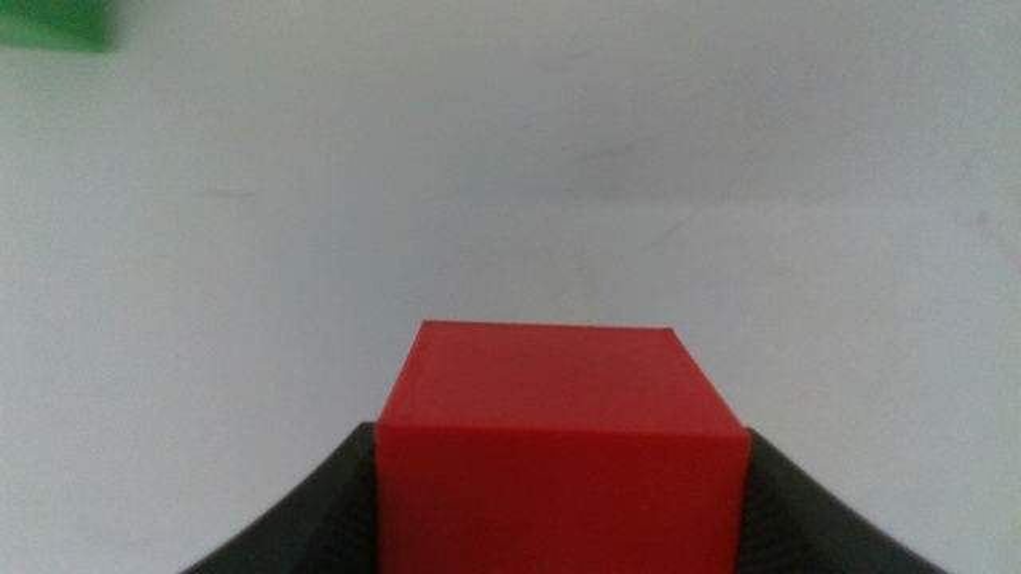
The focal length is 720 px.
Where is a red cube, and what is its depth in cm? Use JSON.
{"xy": [565, 440], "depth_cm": 10.3}
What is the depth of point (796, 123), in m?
0.23
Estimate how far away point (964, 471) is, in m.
0.24
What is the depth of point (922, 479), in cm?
24.1
